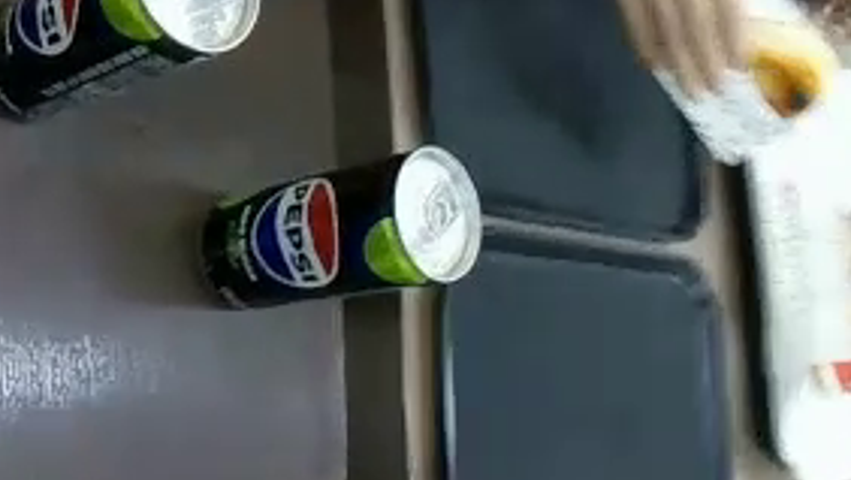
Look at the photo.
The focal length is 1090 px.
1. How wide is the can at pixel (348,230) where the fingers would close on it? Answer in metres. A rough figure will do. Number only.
0.05
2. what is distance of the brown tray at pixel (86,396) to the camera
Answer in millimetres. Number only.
431
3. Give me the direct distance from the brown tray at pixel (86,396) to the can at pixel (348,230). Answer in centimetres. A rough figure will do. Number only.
13
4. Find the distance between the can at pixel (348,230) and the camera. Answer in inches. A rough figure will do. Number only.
16
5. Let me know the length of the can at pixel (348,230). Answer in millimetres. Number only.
120
